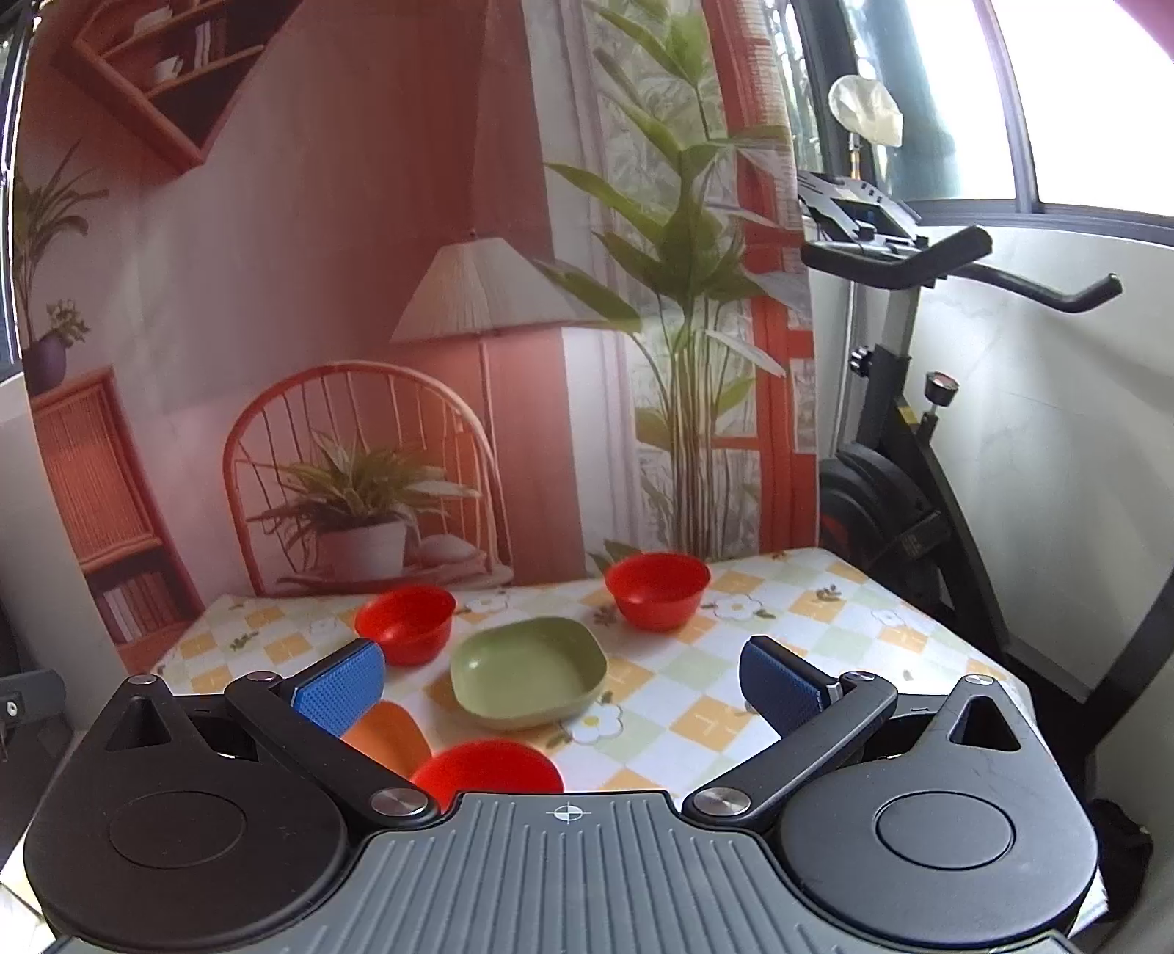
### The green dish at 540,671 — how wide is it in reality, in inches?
Something like 5.9 inches.

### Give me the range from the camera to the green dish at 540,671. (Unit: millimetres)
About 544 millimetres from the camera.

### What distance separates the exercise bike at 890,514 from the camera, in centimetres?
Depth: 78.1 centimetres.

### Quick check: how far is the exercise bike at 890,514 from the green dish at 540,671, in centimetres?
I'd say 62.7 centimetres.

